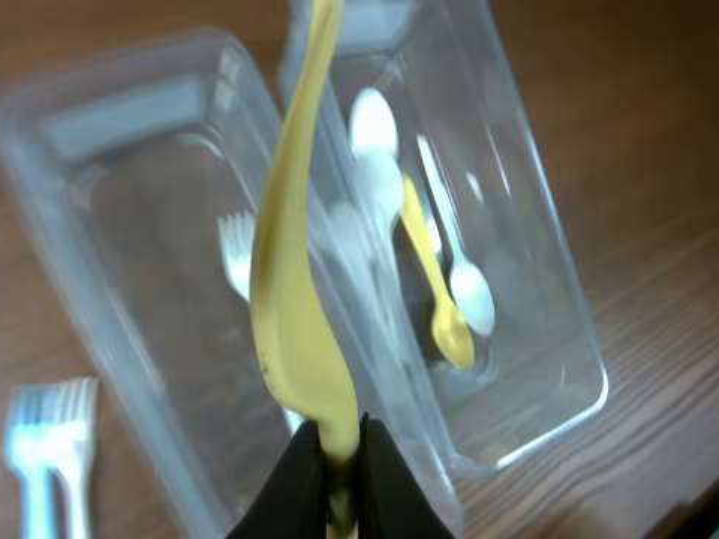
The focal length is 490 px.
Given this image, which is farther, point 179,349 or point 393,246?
point 393,246

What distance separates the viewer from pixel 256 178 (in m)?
0.356

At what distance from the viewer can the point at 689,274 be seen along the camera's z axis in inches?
20.09

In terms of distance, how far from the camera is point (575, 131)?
47.4cm

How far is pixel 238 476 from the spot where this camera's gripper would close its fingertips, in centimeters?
27.4

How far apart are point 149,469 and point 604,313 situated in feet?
1.343

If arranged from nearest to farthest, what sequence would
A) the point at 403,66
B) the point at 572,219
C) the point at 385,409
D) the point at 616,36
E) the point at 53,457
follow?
the point at 53,457 → the point at 385,409 → the point at 403,66 → the point at 572,219 → the point at 616,36

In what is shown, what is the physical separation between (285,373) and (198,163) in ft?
0.950

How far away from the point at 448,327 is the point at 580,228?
181 mm

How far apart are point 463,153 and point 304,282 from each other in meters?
0.362

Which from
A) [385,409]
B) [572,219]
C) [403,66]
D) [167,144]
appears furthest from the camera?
[572,219]

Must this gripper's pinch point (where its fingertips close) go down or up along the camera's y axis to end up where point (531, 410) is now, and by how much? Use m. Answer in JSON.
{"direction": "down", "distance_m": 0.062}

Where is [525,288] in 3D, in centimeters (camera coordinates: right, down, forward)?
(13.9, 1.6, 41.2)

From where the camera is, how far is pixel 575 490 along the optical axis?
0.432 meters

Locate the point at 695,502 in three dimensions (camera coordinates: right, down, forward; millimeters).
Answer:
(330, 229, 482)

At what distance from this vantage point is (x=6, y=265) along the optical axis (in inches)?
11.67

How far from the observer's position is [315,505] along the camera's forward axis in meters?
0.068

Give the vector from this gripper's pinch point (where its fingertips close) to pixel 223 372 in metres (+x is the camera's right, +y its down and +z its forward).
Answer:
(-0.091, 0.038, 0.241)

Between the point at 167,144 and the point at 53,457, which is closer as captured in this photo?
the point at 53,457

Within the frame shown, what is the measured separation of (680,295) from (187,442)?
48.8 centimetres

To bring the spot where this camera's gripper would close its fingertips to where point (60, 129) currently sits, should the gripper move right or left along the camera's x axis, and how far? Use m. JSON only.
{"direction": "left", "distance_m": 0.163}

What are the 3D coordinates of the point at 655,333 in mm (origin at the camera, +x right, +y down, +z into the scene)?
(292, 63, 485)

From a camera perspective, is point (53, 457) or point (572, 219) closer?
point (53, 457)

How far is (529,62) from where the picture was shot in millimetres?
462

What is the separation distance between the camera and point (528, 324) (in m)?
0.404

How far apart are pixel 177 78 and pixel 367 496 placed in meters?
0.265

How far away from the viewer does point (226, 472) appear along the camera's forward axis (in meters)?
0.330
